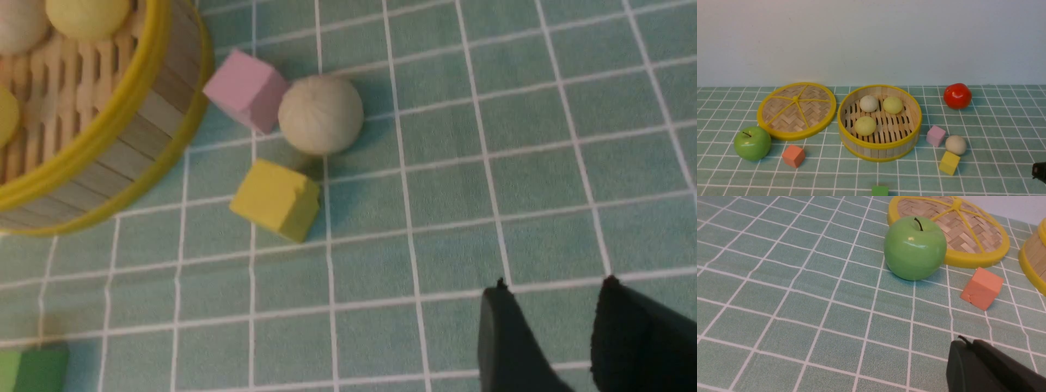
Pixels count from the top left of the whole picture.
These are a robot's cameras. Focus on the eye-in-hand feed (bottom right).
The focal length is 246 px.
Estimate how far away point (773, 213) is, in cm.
37.6
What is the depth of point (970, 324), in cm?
29.9
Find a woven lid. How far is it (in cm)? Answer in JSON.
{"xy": [969, 231], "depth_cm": 40.3}
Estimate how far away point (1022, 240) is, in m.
0.488
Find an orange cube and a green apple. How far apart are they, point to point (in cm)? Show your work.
Orange cube: at (981, 288), depth ~ 30.5 cm
Green apple: at (915, 249), depth ~ 28.5 cm
Offset in the image plane ~ 9.7 cm
Depth offset = 30.5 - 28.5 = 2.0 cm
Total distance = sqrt(offset in the image plane**2 + depth offset**2) = sqrt(9.7**2 + 2.0**2) = 9.9 cm
